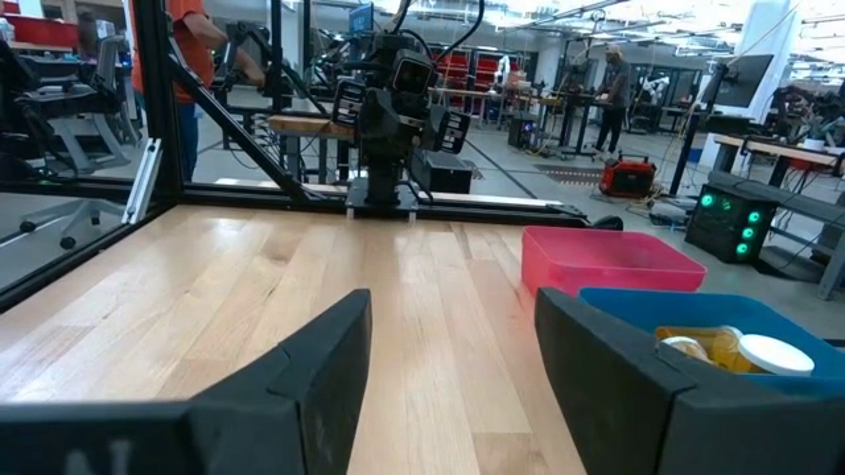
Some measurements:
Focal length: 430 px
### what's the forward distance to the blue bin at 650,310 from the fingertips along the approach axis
25.6 centimetres

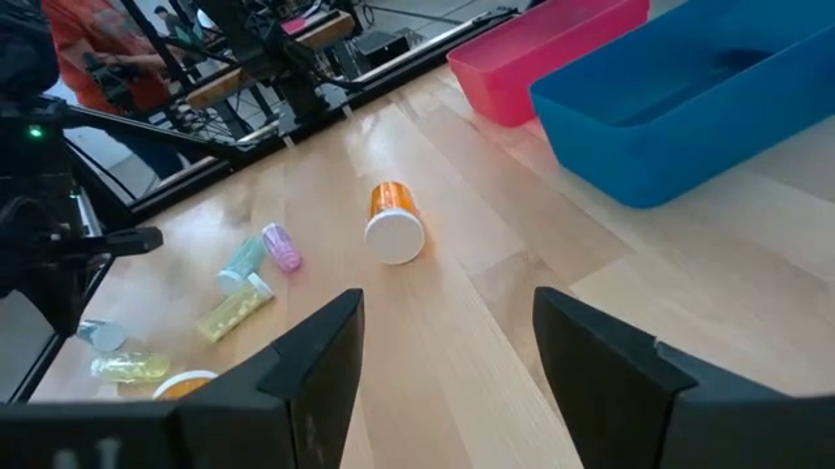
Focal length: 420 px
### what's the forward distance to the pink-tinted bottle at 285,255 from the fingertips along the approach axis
26.3 centimetres

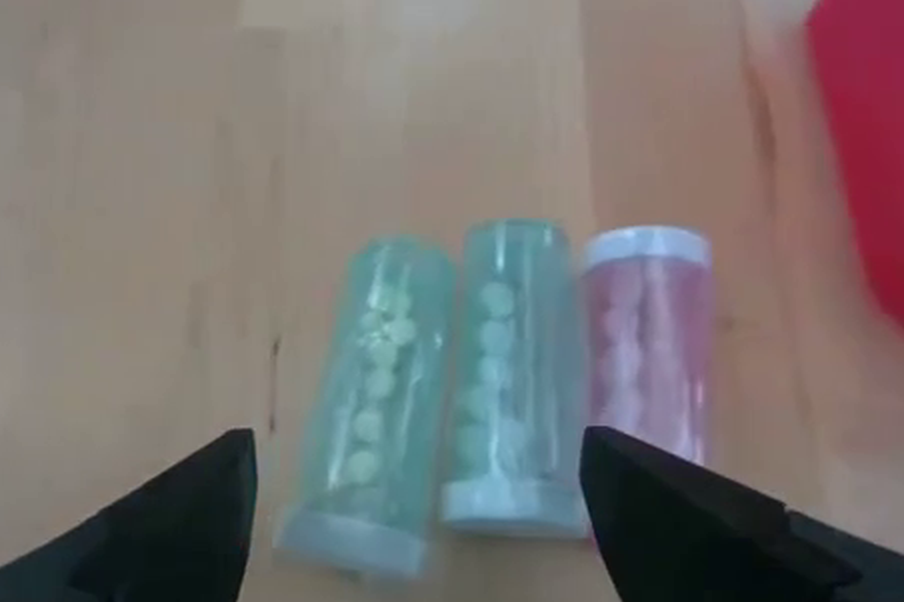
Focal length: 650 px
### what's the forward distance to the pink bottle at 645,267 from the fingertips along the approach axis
3.5 centimetres

